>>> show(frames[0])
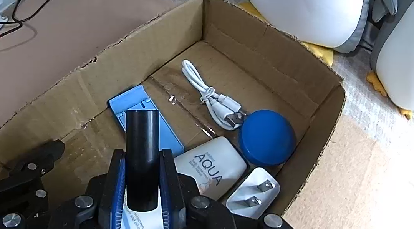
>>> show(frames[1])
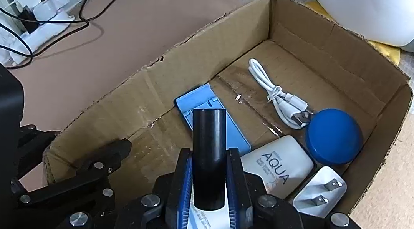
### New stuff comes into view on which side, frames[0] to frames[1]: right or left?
Left.

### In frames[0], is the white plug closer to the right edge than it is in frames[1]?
No.

